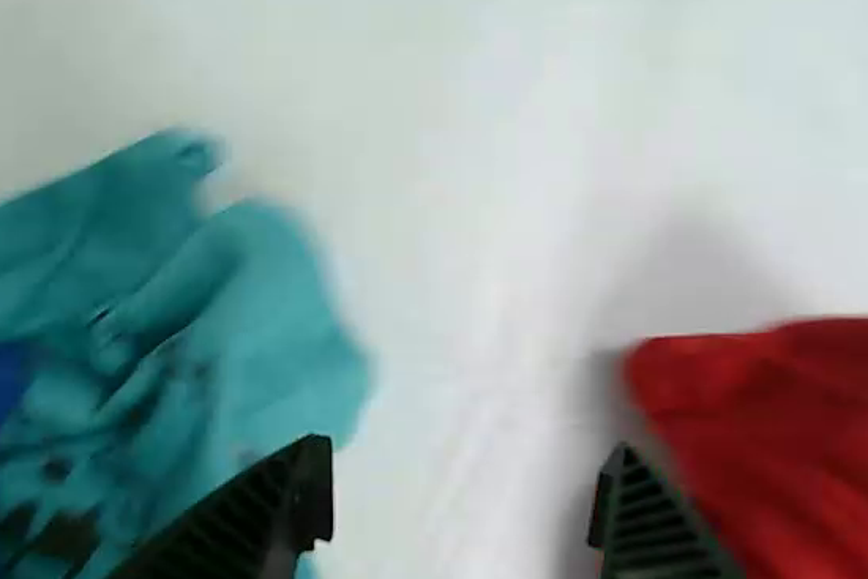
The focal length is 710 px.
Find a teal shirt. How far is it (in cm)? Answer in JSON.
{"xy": [164, 360], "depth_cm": 22.5}
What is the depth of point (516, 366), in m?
0.255
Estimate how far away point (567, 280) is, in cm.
25.4
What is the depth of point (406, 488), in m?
0.256
